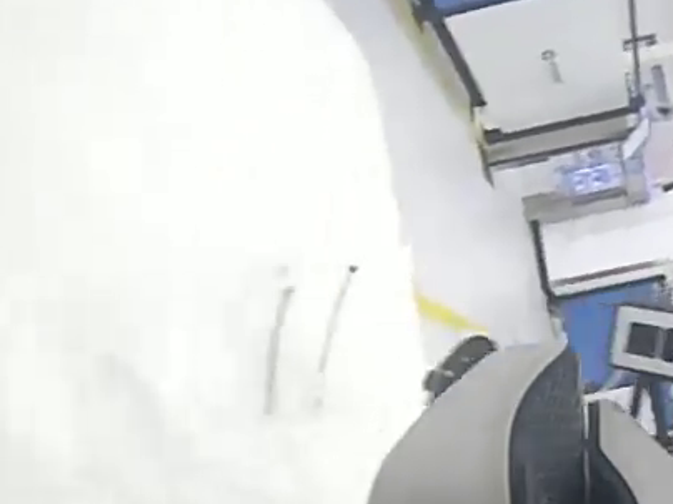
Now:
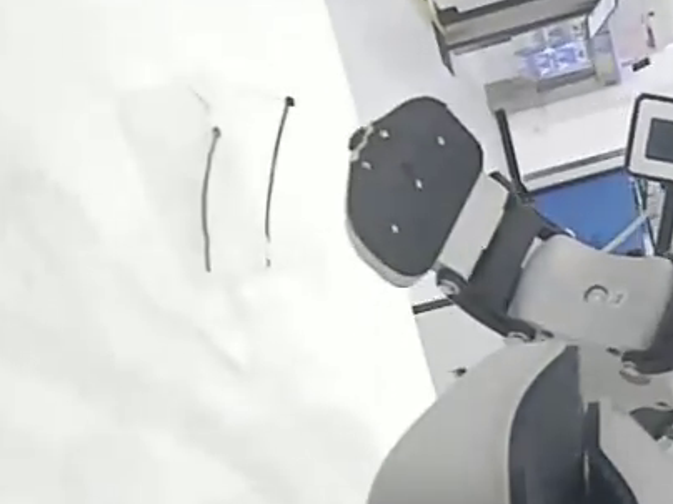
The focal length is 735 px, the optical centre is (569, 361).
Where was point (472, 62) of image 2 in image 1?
[512, 177]
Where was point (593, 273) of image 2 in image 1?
hidden
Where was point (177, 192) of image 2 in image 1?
[248, 335]
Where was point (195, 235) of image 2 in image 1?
[258, 372]
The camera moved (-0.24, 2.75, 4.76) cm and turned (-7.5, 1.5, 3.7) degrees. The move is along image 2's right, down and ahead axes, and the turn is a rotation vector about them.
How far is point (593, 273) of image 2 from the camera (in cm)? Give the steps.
Same point in image 1: hidden, so can't triangulate
Depth ≈ 24.0 cm
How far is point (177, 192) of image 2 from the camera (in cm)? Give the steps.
Same point in image 1: (248, 335)
Lens distortion: small
Corrected for the turn = (248, 335) rotated by (7.5, -1.5, -3.7) degrees = (217, 259)
Disparity in y = 259 - 192 = 67 px
Pixels from centre = 259 - 361 = -102 px
Depth = (focal length * move down - pixels from centre * move ahead) / disparity = (735 * 2.75 - (-102) * 4.76) / 67 = (2021.25 - (-485.52)) / 67 = 2506.77 / 67 = 37.4 cm
